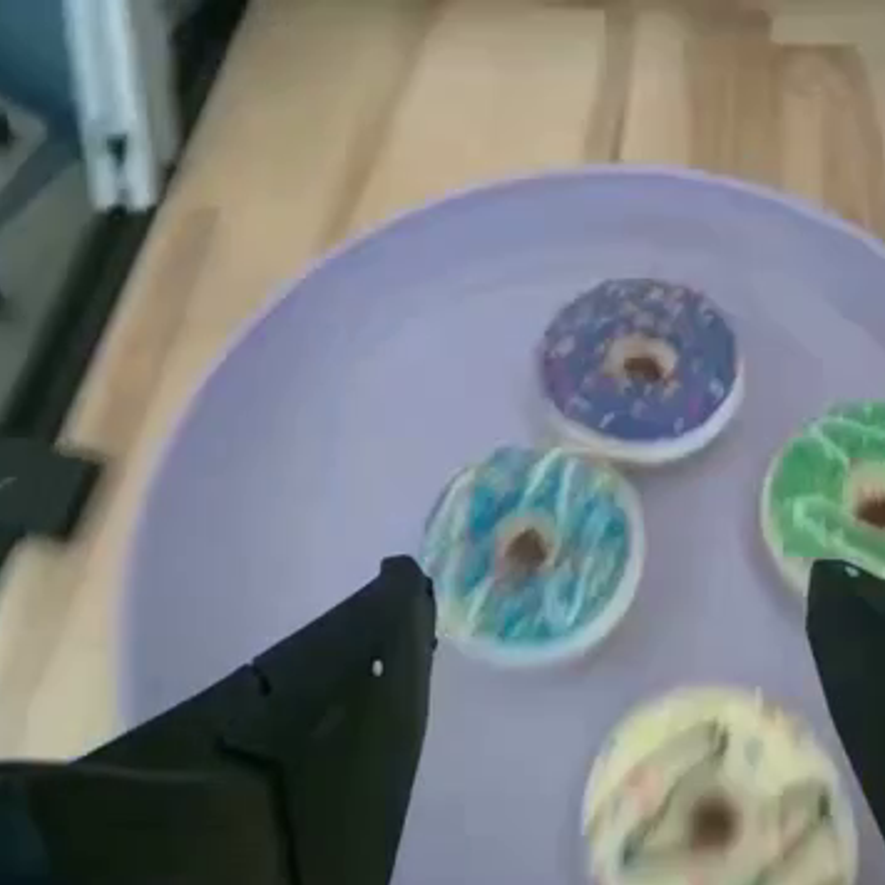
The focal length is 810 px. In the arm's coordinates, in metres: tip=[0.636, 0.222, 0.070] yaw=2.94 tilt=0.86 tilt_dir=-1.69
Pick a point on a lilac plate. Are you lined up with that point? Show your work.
Lilac plate: at (269, 426)
Going straight down, the gripper lands at: (632, 685)
Error right in the image ≈ -0.081 m
Error up in the image ≈ 0.058 m
Image right, in the arm's axes = (cos(yaw), sin(yaw)) = (cos(2.94), sin(2.94)) = (-0.980, 0.200)
Image up, in the arm's axes = (-sin(yaw), cos(yaw)) = (-0.200, -0.980)
Move = error right * image right + error up * image up = -0.081 * (-0.980, 0.200) + 0.058 * (-0.200, -0.980) = (0.068, -0.073) m
New position = tip + move = (0.636, 0.222) + (0.068, -0.073) = (0.704, 0.149) m
Length of the move = sqrt(0.068^2 + (-0.073)^2) = 0.100 m
Lined up (within 0.02 m)? 0.100 >= 0.02, so no
